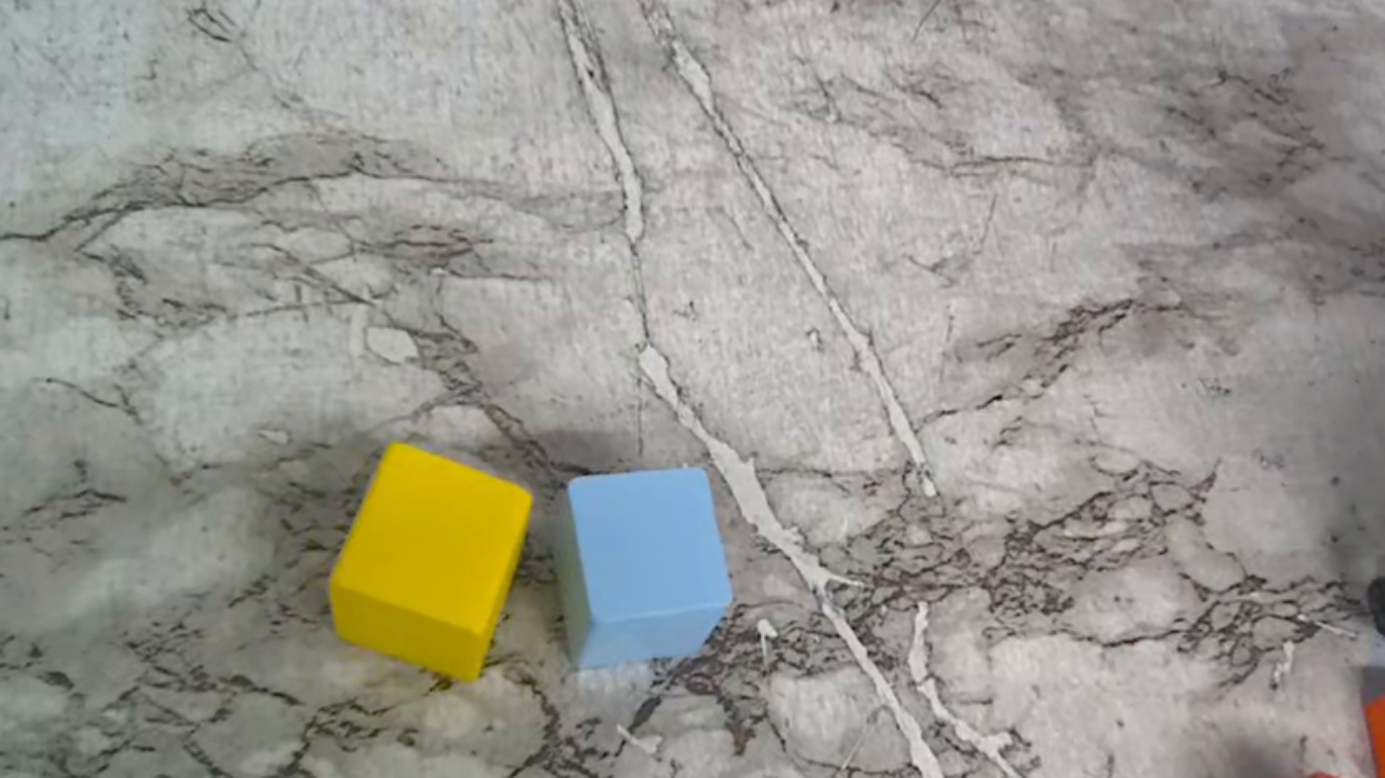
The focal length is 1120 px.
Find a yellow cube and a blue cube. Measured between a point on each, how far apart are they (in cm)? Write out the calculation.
Yellow cube: pixel (429, 558), depth ≈ 20.8 cm
Blue cube: pixel (641, 545), depth ≈ 22.1 cm
Offset across the image ≈ 3.8 cm
Depth offset = 22.1 - 20.8 = 1.3 cm
Distance = sqrt(offset across the image^2 + depth offset^2) = sqrt(3.8^2 + 1.3^2) = 4.0 cm
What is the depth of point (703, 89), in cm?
30.9
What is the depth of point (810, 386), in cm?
28.3
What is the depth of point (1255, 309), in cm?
34.4
